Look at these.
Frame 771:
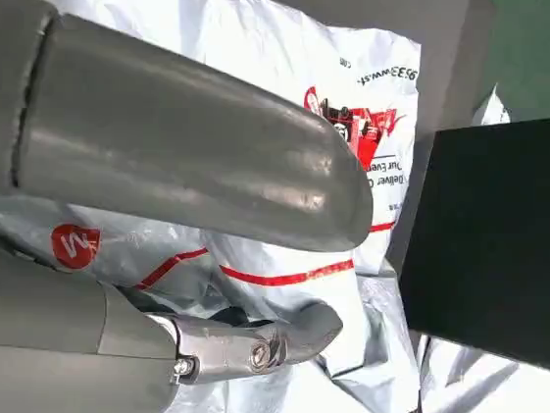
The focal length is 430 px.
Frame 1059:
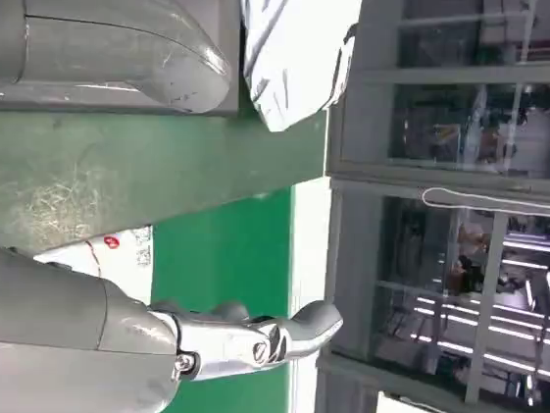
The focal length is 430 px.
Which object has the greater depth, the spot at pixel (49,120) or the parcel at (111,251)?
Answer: the parcel at (111,251)
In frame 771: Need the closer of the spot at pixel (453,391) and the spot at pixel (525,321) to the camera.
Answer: the spot at pixel (525,321)
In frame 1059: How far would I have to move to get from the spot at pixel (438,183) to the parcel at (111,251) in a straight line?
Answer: 85.7 inches
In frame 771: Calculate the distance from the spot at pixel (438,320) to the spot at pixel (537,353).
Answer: 2.2 inches
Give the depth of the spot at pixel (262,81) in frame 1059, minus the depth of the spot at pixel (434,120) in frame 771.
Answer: 8.3 inches
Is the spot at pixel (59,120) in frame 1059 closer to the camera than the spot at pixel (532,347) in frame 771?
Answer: no
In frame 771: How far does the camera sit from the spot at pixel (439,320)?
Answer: 10.8 inches
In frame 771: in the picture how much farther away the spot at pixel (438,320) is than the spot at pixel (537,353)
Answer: 1.7 inches
